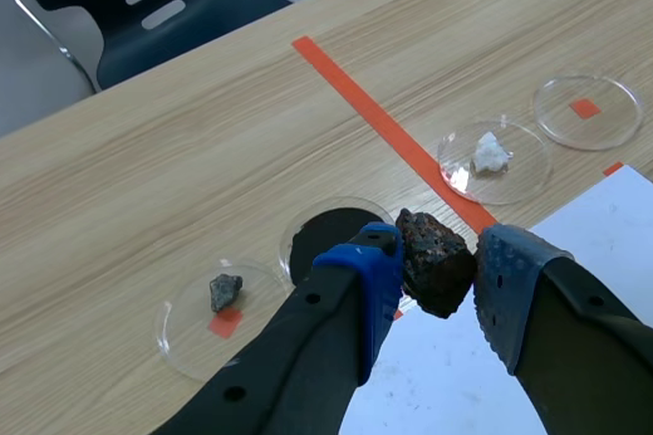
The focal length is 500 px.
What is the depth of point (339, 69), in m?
0.477
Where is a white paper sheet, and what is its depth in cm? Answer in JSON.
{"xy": [445, 434], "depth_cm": 29.1}
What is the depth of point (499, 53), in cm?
47.1
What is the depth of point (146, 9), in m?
1.065
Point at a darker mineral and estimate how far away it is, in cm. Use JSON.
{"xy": [438, 260], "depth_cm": 14.7}
